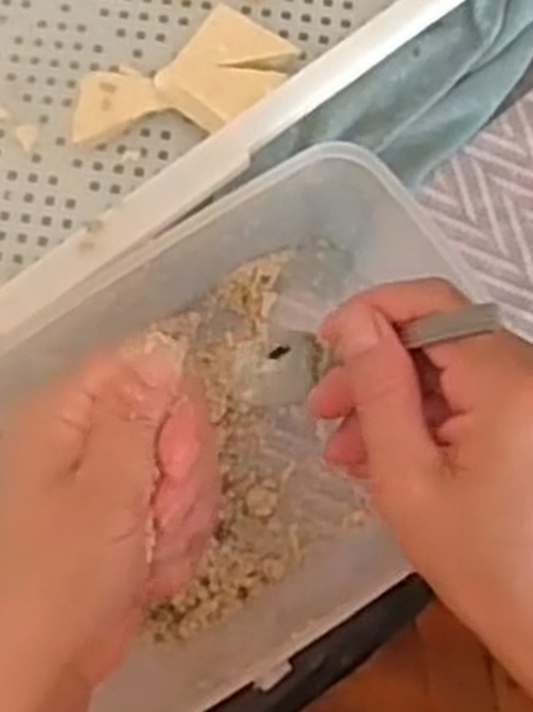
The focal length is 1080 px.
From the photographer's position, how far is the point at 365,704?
0.492 m

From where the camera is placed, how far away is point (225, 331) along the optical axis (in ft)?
1.548

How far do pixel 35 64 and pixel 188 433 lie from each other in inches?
9.31

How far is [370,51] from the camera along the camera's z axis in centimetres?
45.1

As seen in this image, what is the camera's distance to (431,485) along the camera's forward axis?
327 mm

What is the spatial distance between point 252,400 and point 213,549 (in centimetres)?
6.4

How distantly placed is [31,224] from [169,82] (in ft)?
0.295

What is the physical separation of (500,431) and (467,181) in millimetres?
203

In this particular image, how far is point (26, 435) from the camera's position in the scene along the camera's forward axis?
33.0 cm

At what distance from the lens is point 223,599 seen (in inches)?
17.94

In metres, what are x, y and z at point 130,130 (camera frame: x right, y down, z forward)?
(-0.063, -0.104, 0.487)

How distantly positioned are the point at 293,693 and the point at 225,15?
0.971 feet

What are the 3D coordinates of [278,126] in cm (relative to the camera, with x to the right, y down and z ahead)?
(0.5, -9.7, 44.6)

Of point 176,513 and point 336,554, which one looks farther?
point 336,554

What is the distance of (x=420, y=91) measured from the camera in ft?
1.589

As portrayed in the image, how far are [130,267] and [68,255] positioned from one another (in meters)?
0.040

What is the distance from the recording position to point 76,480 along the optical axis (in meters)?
0.330

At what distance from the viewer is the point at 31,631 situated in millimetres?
324

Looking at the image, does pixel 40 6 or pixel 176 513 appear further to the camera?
pixel 40 6

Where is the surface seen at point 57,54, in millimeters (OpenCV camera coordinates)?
(-98, -141, 493)
